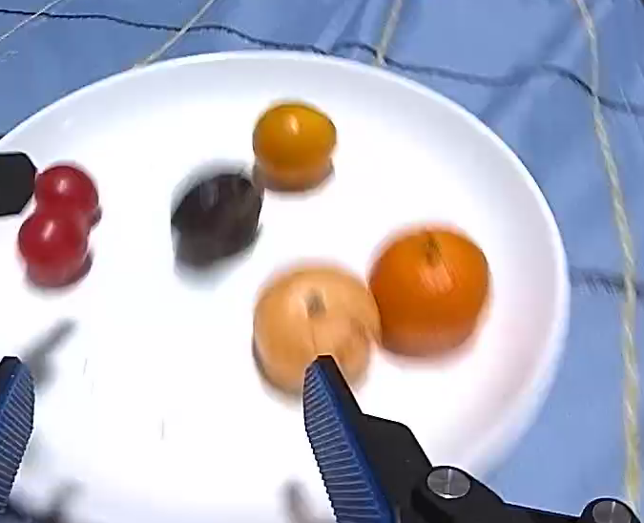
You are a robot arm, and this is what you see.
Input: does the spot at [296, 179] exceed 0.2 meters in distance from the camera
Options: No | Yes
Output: Yes
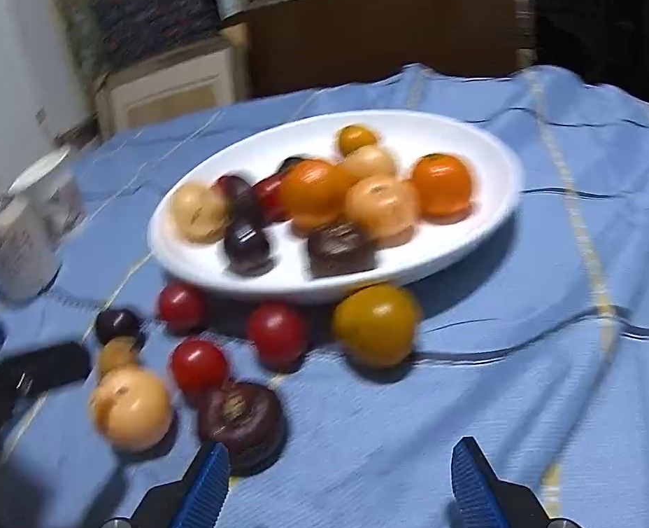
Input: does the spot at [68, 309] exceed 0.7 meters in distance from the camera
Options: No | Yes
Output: No
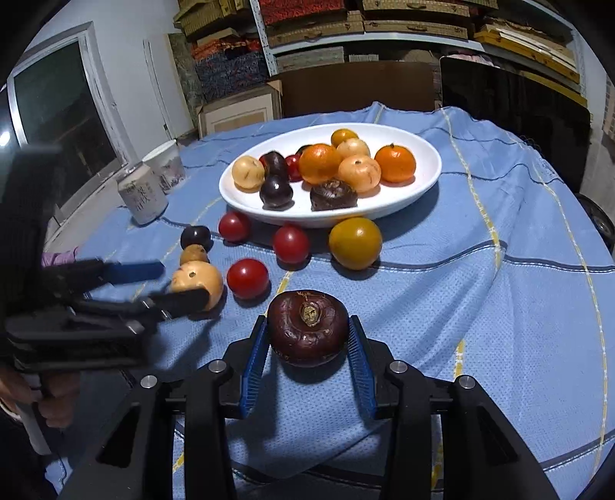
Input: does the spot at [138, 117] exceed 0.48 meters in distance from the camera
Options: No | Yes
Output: Yes
